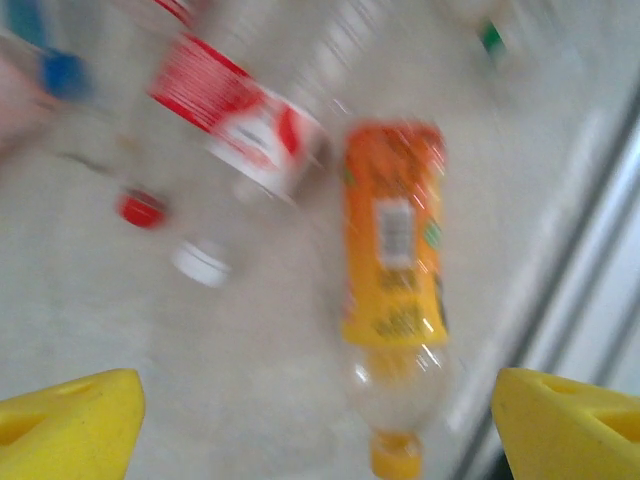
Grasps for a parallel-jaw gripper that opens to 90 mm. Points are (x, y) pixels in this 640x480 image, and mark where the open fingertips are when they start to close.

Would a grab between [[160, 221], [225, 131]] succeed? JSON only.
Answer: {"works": false, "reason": "finger_hits_object"}

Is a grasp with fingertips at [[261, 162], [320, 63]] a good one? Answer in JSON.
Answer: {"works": false, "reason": "finger_hits_object"}

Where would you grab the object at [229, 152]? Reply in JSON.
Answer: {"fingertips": [[207, 168], [276, 78]]}

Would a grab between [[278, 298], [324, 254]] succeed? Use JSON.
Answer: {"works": false, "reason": "misses"}

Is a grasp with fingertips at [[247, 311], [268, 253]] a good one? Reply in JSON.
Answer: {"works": false, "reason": "misses"}

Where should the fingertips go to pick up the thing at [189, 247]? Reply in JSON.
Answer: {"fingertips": [[203, 290], [226, 234]]}

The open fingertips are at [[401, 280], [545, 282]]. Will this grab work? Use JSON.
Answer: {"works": false, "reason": "finger_hits_object"}

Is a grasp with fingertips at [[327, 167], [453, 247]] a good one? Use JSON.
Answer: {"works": true}

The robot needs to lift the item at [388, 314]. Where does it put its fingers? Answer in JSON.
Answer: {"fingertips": [[327, 245], [454, 243]]}

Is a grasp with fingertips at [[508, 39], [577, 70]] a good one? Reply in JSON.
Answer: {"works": false, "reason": "misses"}

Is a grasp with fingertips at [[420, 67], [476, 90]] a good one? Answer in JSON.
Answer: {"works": false, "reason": "misses"}

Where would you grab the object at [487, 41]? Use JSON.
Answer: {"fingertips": [[462, 32], [515, 64]]}

